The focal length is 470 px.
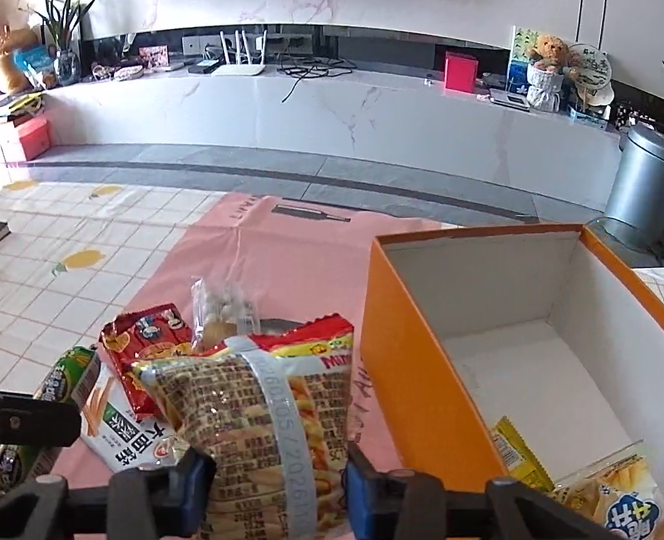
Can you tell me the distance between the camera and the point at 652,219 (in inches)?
52.07

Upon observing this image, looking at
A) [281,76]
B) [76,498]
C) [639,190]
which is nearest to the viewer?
[76,498]

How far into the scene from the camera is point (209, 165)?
1.68 metres

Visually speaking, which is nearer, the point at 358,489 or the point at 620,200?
the point at 358,489

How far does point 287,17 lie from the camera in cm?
169.3

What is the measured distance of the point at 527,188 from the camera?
1619 millimetres

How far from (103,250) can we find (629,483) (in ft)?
1.84

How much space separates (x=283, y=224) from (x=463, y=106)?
4.018 feet

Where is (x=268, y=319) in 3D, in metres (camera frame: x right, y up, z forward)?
(-0.058, -0.044, 0.420)

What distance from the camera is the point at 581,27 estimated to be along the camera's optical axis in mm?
1426

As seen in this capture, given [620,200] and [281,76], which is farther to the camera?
[281,76]

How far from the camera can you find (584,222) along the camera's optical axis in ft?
4.87

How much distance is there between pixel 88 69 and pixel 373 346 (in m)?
2.24

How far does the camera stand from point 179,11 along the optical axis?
174.8 centimetres

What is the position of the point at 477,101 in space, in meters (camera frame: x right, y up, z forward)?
(0.511, 0.594, 1.508)

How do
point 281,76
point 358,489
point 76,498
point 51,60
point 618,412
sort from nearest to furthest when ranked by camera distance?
point 76,498 < point 358,489 < point 618,412 < point 281,76 < point 51,60

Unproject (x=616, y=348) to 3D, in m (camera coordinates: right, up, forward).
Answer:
(0.244, -0.056, 0.343)

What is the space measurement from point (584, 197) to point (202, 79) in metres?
1.50

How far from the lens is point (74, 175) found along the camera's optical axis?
5.490 feet

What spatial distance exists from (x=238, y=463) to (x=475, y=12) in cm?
183.9

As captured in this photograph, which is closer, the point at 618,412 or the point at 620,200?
the point at 618,412

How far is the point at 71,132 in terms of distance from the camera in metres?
1.91

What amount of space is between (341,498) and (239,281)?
14.44 inches
